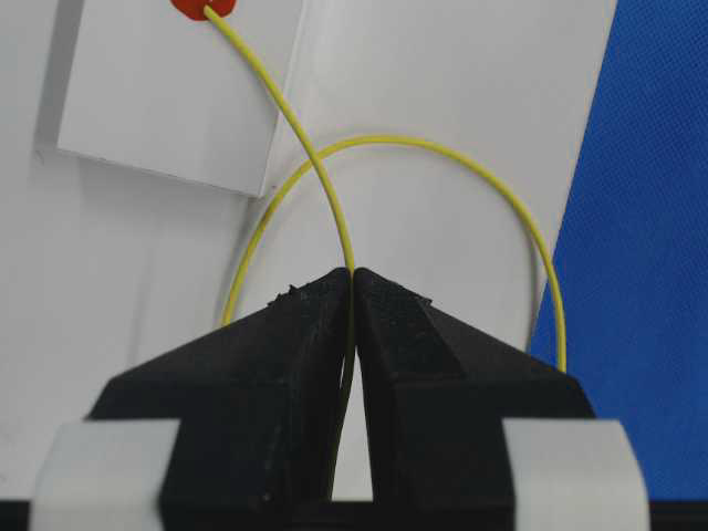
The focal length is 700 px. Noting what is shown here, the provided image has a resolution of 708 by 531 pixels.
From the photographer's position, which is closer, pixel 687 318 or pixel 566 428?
pixel 566 428

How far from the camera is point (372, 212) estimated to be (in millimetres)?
206

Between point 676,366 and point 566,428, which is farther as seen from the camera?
point 676,366

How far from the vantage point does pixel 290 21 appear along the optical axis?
17.9cm

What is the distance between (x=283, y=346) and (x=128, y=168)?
124 mm

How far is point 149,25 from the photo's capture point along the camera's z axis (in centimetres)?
17.7

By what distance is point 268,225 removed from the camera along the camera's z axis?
205 mm

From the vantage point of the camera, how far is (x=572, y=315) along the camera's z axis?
8.69 inches

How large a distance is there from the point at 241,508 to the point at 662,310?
0.20 m

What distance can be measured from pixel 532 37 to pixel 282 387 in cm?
16.2

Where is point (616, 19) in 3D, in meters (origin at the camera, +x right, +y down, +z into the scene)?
(0.082, -0.072, 0.208)

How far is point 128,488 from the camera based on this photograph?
62mm

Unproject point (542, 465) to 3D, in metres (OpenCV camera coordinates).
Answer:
(0.019, 0.019, 0.065)

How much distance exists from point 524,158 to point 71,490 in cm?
17.1

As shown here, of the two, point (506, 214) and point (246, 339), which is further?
point (506, 214)

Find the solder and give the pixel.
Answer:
(291, 122)

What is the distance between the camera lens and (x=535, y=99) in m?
0.20

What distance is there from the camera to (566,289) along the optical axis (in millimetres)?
219
